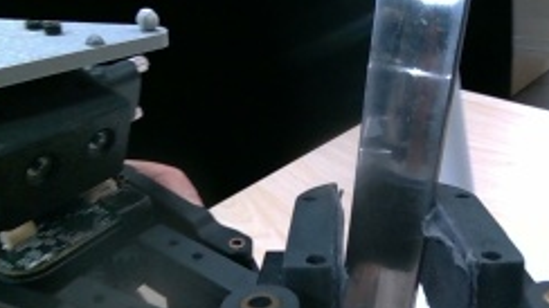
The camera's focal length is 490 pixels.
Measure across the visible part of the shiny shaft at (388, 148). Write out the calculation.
Actual size: about 1.5 cm
Edges: (361, 144), (439, 156)
Size in pixels = sqrt((439 - 361)^2 + (156 - 144)^2) = 79 px
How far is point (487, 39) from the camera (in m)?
1.216
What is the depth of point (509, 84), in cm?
132.1
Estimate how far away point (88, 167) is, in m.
0.143
